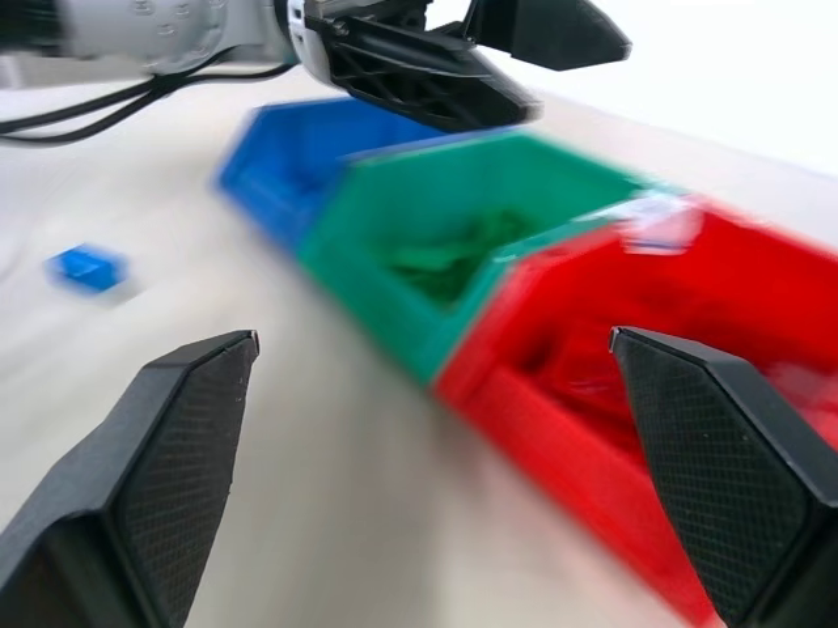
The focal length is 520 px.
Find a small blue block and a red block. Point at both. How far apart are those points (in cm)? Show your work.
Small blue block: pixel (85, 267), depth: about 29.0 cm
Red block: pixel (511, 359), depth: about 23.1 cm
Gap across the image: about 23.3 cm
Depth gap = 29.0 - 23.1 = 5.9 cm
Total distance = sqrt(gap across the image^2 + depth gap^2) = sqrt(23.3^2 + 5.9^2) = 24.0 cm
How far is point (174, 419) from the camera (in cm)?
6.7
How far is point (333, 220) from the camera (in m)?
0.28
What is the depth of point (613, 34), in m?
0.20
